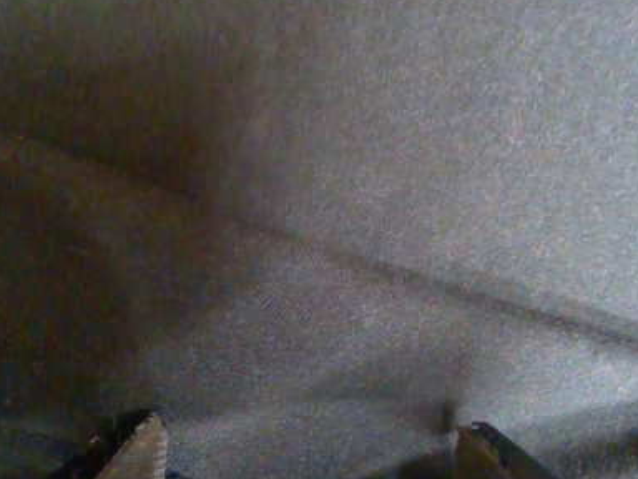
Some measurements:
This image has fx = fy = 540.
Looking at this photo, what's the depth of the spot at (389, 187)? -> 94mm.
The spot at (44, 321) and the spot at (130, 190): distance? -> 26mm.
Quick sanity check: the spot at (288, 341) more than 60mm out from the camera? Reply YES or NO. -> YES.
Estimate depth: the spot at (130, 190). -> 85mm.
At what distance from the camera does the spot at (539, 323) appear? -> 107mm.
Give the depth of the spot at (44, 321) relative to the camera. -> 87mm.
